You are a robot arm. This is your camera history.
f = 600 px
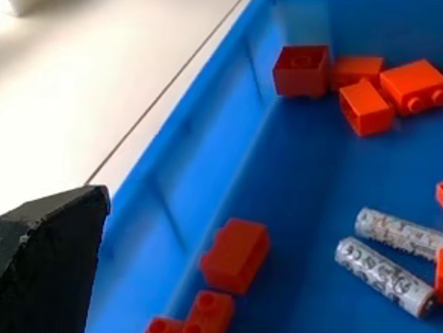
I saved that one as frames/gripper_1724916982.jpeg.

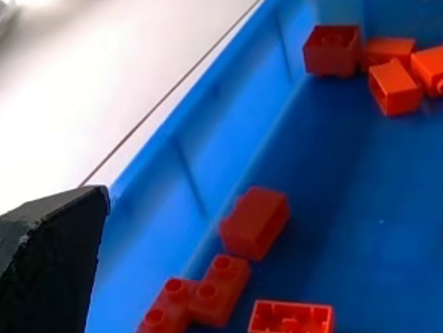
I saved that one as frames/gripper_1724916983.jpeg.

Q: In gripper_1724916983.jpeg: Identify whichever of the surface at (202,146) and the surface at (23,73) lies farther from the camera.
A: The surface at (23,73).
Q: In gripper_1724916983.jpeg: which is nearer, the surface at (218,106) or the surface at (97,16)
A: The surface at (218,106).
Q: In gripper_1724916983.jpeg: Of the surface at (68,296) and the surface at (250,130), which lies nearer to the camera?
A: The surface at (68,296).
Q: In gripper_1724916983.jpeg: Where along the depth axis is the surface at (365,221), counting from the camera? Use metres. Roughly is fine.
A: 0.27 meters.
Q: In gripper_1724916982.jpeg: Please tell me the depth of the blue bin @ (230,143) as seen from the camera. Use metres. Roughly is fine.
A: 0.32 meters.
